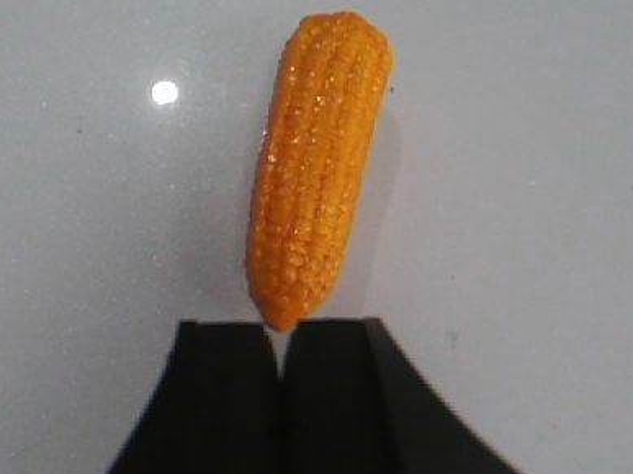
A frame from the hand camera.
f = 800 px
the spot at (139,344) distance from lens:
31.5 cm
which farther the spot at (254,226) or the spot at (540,187):
the spot at (540,187)
spatial distance the spot at (80,211) to the spot at (139,344):
6.3 cm
the spot at (540,187) distance from the spot at (59,164):
20.7 cm
viewer distance to the spot at (216,465):
8.4 cm
measured distance the spot at (216,465) to the spot at (82,123):
29.1 cm
the spot at (80,211) observed depth:
33.5 cm
